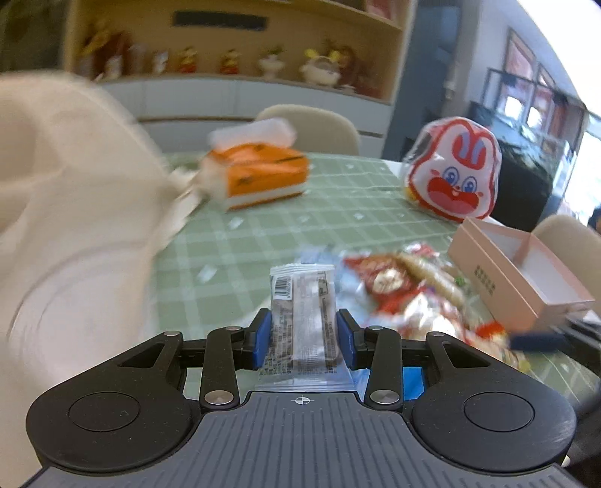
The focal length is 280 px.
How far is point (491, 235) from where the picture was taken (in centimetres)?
39.1

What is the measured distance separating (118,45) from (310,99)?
1.009 m

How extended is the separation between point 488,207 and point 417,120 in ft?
7.798

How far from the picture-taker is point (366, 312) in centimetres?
26.9

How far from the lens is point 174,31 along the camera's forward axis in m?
0.970

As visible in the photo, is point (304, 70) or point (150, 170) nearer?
point (150, 170)

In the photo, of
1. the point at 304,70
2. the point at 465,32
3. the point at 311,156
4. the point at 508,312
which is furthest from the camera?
the point at 465,32

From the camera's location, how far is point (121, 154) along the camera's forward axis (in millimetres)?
294

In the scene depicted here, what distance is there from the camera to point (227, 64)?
1149mm

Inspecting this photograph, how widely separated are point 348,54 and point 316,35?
22.5cm

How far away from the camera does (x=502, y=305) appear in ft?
0.913

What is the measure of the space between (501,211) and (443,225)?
182.4cm

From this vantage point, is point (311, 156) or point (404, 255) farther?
point (311, 156)

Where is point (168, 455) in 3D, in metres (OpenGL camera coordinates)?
(-0.026, -0.041, -0.039)

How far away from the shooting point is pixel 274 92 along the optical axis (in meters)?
1.130

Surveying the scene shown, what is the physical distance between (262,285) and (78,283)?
0.651 ft

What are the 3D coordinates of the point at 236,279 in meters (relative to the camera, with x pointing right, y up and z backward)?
(-0.065, -0.031, -0.276)

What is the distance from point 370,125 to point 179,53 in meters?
1.075

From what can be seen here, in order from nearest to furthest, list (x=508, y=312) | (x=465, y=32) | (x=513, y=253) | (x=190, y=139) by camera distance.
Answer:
(x=508, y=312), (x=513, y=253), (x=190, y=139), (x=465, y=32)

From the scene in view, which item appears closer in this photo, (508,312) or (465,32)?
(508,312)

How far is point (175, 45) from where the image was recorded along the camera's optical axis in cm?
101.4

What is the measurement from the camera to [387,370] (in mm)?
71

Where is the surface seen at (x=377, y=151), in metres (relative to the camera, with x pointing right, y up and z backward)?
(0.435, 0.549, -1.497)
